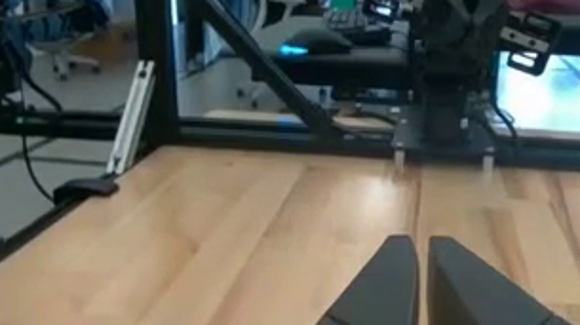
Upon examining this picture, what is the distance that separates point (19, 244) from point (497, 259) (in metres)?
0.407

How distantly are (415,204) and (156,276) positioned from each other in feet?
0.883

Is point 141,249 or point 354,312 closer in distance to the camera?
point 354,312

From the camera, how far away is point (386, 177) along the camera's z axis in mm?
699

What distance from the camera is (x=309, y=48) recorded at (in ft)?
3.609

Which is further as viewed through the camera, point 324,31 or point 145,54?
point 324,31

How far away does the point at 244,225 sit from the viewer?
58.7 cm

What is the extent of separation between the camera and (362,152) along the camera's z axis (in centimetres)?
76.5

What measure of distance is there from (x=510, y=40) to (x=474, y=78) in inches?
5.93

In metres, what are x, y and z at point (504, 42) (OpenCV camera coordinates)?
(0.206, -0.115, 0.570)

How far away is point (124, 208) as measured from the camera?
0.632 m

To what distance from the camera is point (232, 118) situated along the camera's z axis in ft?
2.784

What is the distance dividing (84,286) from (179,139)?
0.349 m

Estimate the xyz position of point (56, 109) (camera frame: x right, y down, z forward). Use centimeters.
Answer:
(-31.8, -7.4, 89.3)

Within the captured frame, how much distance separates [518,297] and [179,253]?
47.9 centimetres

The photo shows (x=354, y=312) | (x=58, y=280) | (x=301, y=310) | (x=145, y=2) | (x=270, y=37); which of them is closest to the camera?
(x=354, y=312)

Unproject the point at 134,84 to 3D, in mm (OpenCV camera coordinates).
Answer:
(-185, -94, 770)

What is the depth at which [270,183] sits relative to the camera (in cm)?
68.6

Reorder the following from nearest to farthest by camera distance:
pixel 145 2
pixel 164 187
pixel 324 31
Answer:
pixel 164 187, pixel 145 2, pixel 324 31

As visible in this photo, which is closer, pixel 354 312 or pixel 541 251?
pixel 354 312

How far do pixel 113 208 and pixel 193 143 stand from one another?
0.201m

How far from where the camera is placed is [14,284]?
497 mm

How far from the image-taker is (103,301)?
18.47 inches
